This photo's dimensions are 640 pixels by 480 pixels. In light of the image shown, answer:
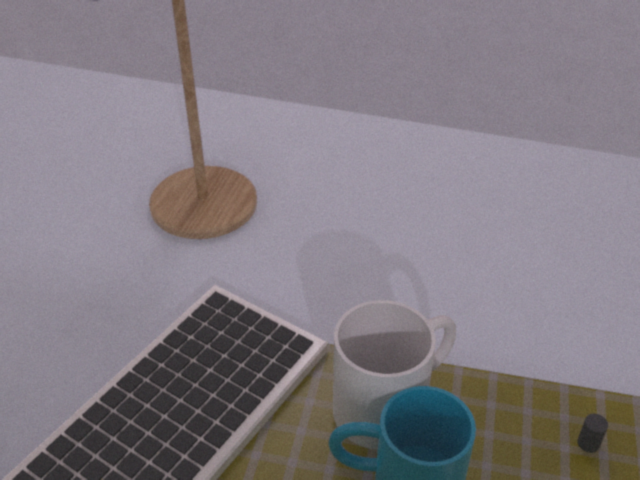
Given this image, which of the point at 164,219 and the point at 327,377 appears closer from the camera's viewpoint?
the point at 327,377

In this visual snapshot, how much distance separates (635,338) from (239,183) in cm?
43.2

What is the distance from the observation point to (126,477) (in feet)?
1.945

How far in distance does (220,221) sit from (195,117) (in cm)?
11.1

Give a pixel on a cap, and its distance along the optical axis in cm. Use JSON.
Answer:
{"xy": [592, 433], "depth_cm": 60.9}

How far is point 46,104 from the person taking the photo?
101.2cm

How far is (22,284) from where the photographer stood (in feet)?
2.516

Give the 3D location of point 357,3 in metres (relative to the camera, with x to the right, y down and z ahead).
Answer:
(0.159, -1.003, 3.331)

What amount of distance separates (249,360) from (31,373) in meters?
0.192

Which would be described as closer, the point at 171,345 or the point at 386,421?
the point at 386,421

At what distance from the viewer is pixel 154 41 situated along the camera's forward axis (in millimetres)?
3080

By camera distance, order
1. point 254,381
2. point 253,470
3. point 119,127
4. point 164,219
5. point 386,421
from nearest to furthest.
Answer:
point 386,421, point 253,470, point 254,381, point 164,219, point 119,127

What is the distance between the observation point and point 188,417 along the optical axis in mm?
630

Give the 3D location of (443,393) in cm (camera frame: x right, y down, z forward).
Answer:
(9.0, 11.2, 57.5)

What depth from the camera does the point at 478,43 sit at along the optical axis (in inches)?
120.69

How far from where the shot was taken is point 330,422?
64.6 cm

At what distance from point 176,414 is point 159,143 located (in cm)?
41.3

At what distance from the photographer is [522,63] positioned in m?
2.948
